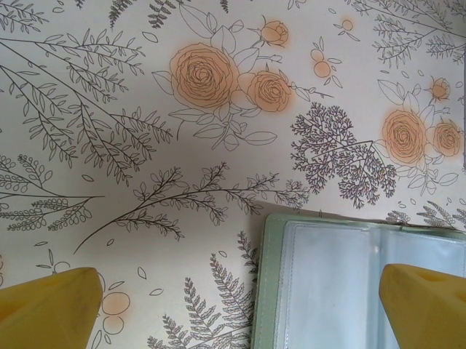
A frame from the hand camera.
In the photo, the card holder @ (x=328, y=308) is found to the right of the gripper.
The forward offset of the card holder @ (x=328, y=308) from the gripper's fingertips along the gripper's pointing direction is 43 millimetres.
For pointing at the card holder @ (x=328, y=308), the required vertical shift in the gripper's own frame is down.
